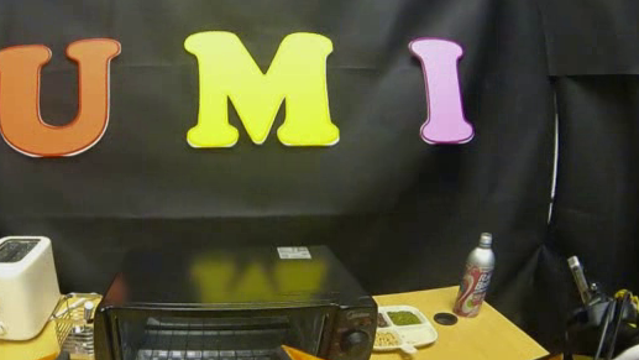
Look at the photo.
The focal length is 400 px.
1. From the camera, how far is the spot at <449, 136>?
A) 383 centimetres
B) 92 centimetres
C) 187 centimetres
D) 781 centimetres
B) 92 centimetres
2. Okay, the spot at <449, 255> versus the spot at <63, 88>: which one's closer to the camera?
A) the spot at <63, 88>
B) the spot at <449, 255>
A) the spot at <63, 88>
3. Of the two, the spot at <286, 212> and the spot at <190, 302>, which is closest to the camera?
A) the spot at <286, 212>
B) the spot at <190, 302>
B) the spot at <190, 302>
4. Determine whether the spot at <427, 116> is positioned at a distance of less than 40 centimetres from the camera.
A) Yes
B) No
B) No
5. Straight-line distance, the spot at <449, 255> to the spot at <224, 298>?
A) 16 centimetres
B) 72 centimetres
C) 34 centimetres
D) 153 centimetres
B) 72 centimetres
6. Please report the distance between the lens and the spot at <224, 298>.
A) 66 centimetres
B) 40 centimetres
B) 40 centimetres
